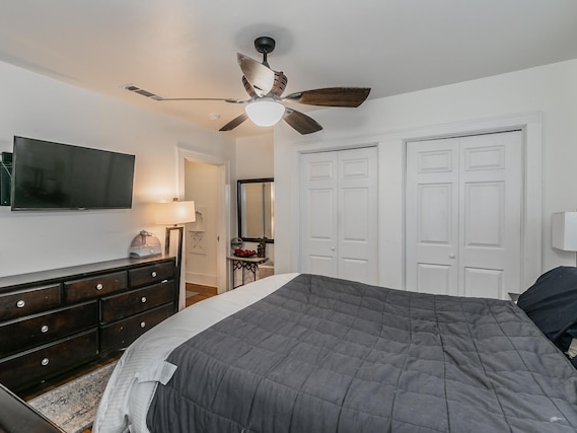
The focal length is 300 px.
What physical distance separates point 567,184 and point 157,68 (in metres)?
3.48

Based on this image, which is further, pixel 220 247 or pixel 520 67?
pixel 220 247

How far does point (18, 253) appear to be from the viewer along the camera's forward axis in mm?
2392

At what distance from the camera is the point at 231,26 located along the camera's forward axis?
6.23 ft

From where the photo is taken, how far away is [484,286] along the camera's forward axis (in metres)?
2.93

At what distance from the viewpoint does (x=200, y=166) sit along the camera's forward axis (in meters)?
5.20

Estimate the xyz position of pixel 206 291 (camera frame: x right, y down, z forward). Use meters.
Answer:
(-1.39, 1.27, 5.01)

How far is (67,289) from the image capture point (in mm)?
2336

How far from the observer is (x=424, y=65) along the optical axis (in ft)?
8.27

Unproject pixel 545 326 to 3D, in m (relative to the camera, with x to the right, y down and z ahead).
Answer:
(1.26, 0.54, 1.53)

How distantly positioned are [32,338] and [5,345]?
0.16m

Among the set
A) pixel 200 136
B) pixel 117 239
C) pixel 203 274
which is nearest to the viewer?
pixel 117 239

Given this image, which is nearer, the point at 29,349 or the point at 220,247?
the point at 29,349

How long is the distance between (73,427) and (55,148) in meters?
2.09

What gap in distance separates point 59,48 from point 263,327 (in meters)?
2.41

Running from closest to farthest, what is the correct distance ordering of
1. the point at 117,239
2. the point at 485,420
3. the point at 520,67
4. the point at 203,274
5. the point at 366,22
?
the point at 485,420 → the point at 366,22 → the point at 520,67 → the point at 117,239 → the point at 203,274

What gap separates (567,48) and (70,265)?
448 cm

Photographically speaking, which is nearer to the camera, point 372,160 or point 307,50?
point 307,50

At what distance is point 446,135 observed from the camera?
2.98m

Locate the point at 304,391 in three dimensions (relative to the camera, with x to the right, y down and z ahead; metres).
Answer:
(0.06, 0.62, 1.07)

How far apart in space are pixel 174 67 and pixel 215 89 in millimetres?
502

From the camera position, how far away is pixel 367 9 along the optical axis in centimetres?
177

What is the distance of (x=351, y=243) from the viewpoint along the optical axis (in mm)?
3520
